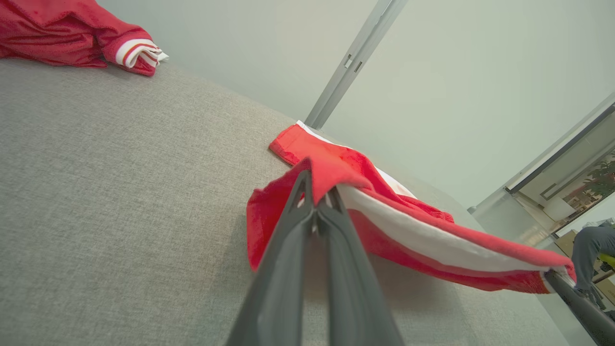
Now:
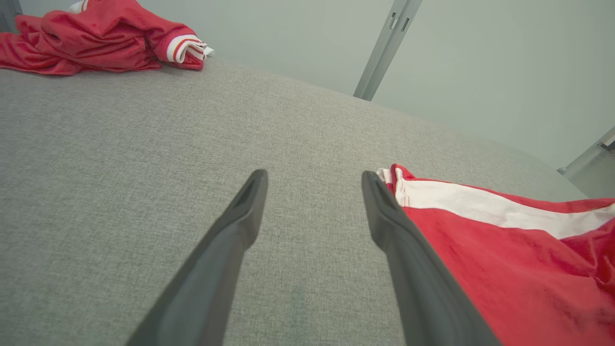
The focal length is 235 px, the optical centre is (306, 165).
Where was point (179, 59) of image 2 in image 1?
[129, 63]
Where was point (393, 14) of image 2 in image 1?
[348, 56]
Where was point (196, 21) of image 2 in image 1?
[153, 18]
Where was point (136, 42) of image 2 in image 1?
[83, 38]
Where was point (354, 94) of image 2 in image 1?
[306, 121]
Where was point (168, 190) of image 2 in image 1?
[97, 208]
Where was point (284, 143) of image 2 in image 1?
[231, 167]
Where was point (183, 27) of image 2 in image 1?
[140, 30]
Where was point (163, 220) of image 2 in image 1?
[86, 242]
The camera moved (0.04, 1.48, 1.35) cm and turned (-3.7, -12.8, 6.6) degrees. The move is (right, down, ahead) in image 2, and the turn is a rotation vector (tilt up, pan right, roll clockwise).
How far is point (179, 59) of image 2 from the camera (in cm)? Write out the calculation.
Match in image 1: (129, 63)
Lens distortion: small
Corrected for the turn = (129, 63) rotated by (3.7, 12.8, -6.6) degrees = (187, 76)
Parallax in y = 76 - 59 = 17 px
Pixels from centre = 76 - 165 = -89 px
Depth = (focal length * move down - pixels from centre * move ahead) / parallax = (235 * 1.48 - (-89) * 1.35) / 17 = (347.8 - (-120.15)) / 17 = 467.95 / 17 = 27.5 cm
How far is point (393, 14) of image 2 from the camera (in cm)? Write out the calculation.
Match in image 1: (348, 56)
Lens distortion: small
Corrected for the turn = (348, 56) rotated by (3.7, 12.8, -6.6) degrees = (392, 21)
Parallax in y = 21 - 14 = 7 px, too small to triangulate
Depth ~ 62.2 cm
